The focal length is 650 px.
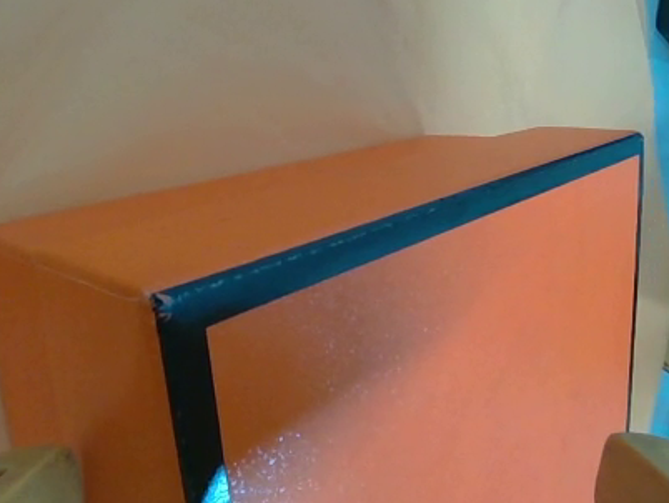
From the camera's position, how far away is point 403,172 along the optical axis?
0.142 meters

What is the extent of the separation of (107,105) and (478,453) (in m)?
0.104

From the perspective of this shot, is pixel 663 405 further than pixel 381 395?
Yes

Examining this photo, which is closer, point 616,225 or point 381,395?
point 381,395

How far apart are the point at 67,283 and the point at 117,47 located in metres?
0.068

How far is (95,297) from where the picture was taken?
0.082 metres

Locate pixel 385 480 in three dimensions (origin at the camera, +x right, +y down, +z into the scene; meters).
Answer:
(0.008, 0.037, 0.106)

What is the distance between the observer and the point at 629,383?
18.8cm

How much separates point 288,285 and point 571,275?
8.7 centimetres

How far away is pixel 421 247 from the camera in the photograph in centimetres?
10.5

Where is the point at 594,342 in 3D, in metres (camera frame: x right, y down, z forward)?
(0.065, 0.023, 0.163)

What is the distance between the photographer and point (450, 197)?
0.111m

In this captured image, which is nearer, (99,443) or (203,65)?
(99,443)

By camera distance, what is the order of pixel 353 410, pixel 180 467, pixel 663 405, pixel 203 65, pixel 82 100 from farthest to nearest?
pixel 663 405 > pixel 203 65 > pixel 82 100 > pixel 353 410 > pixel 180 467

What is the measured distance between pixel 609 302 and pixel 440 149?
6.0 cm

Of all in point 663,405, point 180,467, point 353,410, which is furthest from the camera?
point 663,405

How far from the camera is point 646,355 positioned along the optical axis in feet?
1.383

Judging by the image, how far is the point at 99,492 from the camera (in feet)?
0.318

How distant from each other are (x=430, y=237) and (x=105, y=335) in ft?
0.171

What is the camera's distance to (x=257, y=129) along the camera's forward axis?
16.6cm

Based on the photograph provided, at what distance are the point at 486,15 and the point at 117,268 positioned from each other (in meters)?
0.195

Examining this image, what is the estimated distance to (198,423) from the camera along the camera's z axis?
0.078 meters

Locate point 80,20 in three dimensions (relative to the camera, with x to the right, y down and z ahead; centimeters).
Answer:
(-5.2, -4.7, 12.9)
